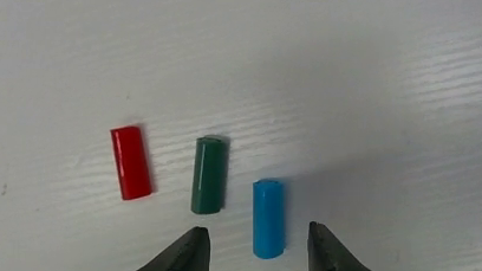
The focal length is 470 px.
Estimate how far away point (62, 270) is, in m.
0.216
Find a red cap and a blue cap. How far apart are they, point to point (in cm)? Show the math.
Red cap: pixel (134, 173), depth ≈ 19.5 cm
Blue cap: pixel (267, 189), depth ≈ 18.4 cm
Difference in the image plane ≈ 5.6 cm
Depth difference = 19.5 - 18.4 = 1.1 cm
Total distance = sqrt(difference in the image plane^2 + depth difference^2) = sqrt(5.6^2 + 1.1^2) = 5.7 cm
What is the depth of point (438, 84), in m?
0.171
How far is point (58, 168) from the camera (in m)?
0.208
